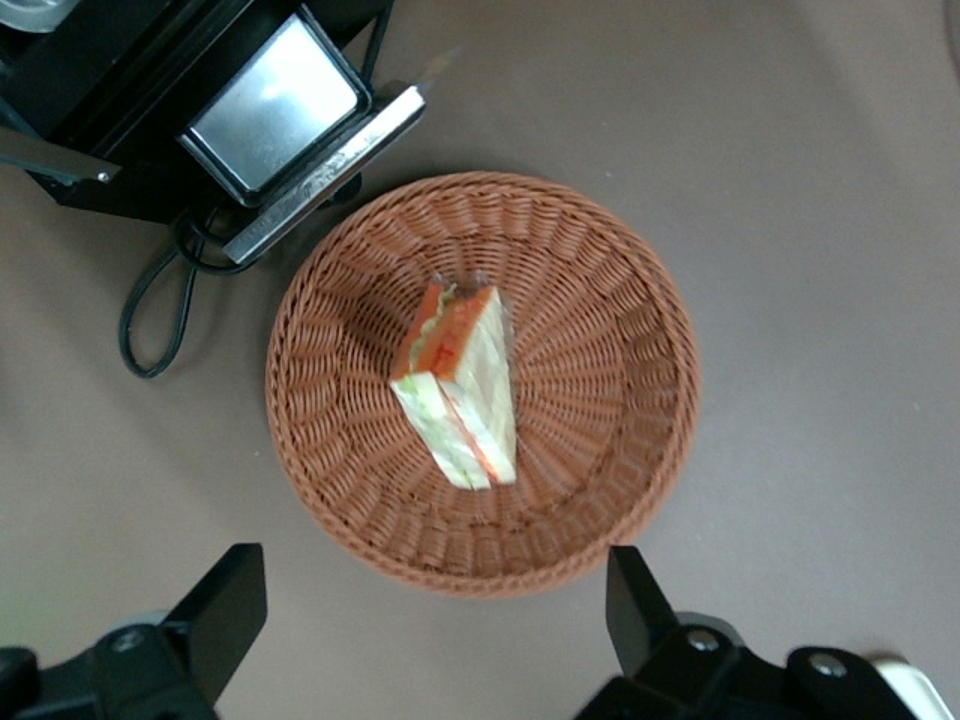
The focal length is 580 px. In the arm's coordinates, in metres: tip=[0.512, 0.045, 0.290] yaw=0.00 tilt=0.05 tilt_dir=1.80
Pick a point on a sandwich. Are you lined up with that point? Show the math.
Sandwich: pixel (458, 390)
Where the gripper would land: (464, 420)
Error right in the picture ≈ -0.002 m
Error up in the picture ≈ 0.021 m
Picture right, in the arm's axes = (cos(yaw), sin(yaw)) = (cos(0.00), sin(0.00)) = (1.000, 0.000)
Picture up, in the arm's axes = (-sin(yaw), cos(yaw)) = (0.000, 1.000)
Move = error right × picture right + error up × picture up = -0.002 × (1.000, 0.000) + 0.021 × (0.000, 1.000) = (-0.002, 0.021) m
Goal = tip + move = (0.512, 0.045) + (-0.002, 0.021) = (0.510, 0.066) m
Distance to move = √((-0.002)² + 0.021²) = 0.021 m
Lined up (within 0.02 m)? 0.021 ≥ 0.02, so no
